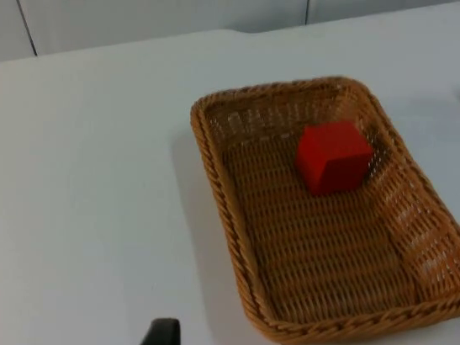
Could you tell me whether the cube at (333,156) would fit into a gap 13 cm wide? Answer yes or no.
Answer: Yes.
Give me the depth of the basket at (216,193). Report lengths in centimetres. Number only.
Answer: 44.8
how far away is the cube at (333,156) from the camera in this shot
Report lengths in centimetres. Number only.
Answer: 47.0
